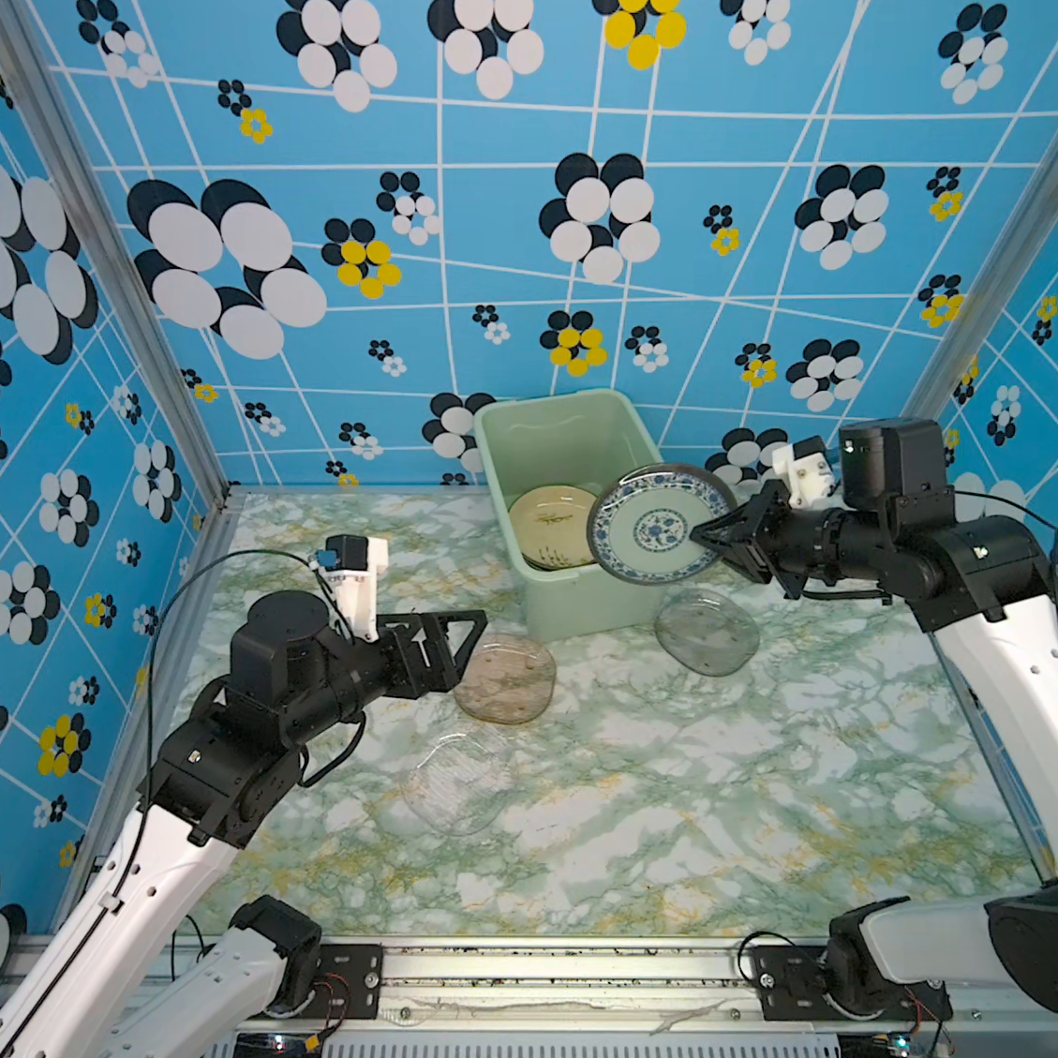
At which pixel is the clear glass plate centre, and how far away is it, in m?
(462, 782), 0.898 m
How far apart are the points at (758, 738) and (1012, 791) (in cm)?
35.0
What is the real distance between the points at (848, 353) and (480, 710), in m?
0.775
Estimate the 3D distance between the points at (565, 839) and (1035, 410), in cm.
82.1
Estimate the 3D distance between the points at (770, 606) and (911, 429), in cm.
61.3
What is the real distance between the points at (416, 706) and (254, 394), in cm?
56.8
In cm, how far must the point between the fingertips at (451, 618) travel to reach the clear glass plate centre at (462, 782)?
32.8
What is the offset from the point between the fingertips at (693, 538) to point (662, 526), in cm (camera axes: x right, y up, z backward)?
-2.8, 1.3, -1.8
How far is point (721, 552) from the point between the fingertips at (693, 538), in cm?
5.9
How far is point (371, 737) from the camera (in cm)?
93.9
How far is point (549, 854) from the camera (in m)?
0.841
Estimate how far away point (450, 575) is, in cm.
111.3
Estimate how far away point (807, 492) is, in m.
0.626
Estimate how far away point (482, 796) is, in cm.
88.7
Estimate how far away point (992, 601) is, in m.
0.440
